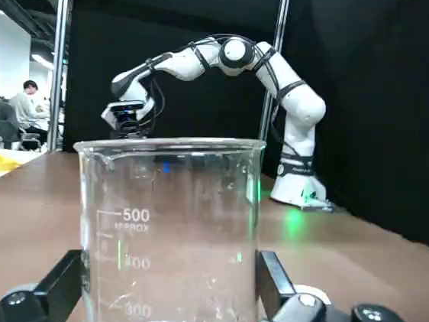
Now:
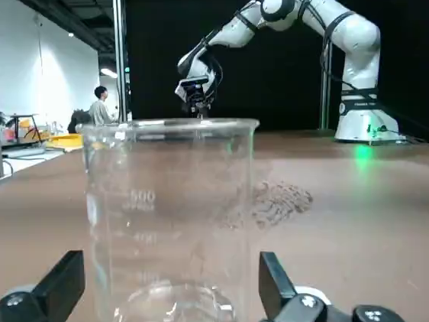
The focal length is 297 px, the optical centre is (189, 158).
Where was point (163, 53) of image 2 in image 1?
[108, 71]
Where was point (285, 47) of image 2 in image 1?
[232, 87]
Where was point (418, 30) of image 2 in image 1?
[350, 109]
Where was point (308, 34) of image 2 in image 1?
[254, 80]
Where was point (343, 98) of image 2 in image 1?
[282, 160]
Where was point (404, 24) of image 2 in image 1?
[339, 99]
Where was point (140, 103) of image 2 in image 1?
[74, 119]
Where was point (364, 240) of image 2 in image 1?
out of view
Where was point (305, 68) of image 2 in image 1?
[247, 111]
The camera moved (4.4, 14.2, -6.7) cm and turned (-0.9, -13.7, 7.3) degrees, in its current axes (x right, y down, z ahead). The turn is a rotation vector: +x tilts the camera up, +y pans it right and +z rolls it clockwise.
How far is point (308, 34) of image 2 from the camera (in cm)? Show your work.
In image 1: (254, 80)
Lens distortion: small
Corrected for the turn = (254, 80) rotated by (0.9, 13.7, -7.3) degrees = (322, 55)
Shift in y = 55 - 34 = 21 px
Pixels from centre = 55 - 158 = -103 px
Depth = (focal length * move down - pixels from centre * move ahead) / shift = (297 * 14.2 - (-103) * (-6.7)) / 21 = (4217.4 - 690.1) / 21 = 3527.3 / 21 = 168.0 cm
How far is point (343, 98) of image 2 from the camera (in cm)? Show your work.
In image 1: (282, 160)
Lens distortion: small
Corrected for the turn = (282, 160) rotated by (0.9, 13.7, -7.3) degrees = (367, 137)
Shift in y = 137 - 98 = 39 px
Pixels from centre = 137 - 158 = -21 px
Depth = (focal length * move down - pixels from centre * move ahead) / shift = (297 * 14.2 - (-21) * (-6.7)) / 39 = (4217.4 - 140.7) / 39 = 4076.7 / 39 = 104.5 cm
